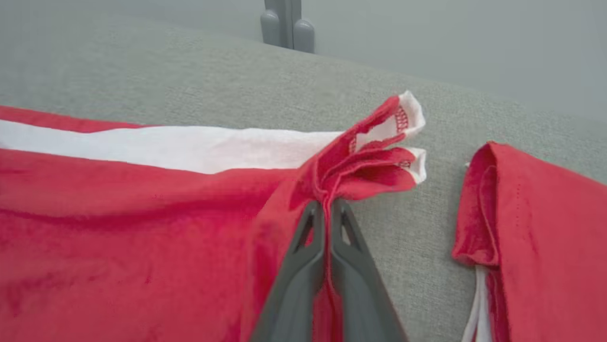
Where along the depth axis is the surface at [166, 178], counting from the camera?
The surface at [166, 178] sits about 20.0 centimeters away.
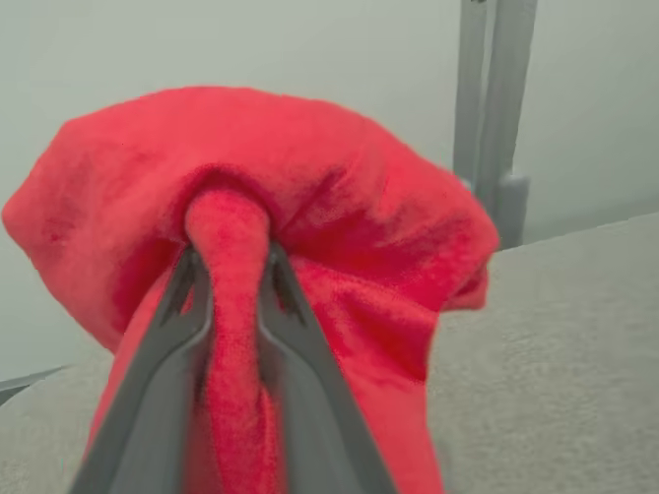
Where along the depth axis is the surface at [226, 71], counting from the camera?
The surface at [226, 71] sits about 50.0 centimeters away.
